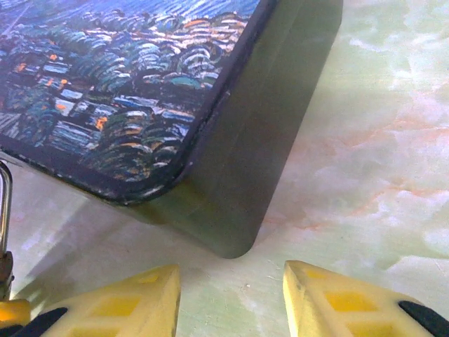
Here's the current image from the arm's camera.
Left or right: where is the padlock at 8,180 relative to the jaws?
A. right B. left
B

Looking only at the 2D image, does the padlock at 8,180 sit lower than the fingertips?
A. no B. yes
A

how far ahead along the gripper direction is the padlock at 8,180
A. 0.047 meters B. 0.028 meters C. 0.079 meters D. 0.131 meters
A

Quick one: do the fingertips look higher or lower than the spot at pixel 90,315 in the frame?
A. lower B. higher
B

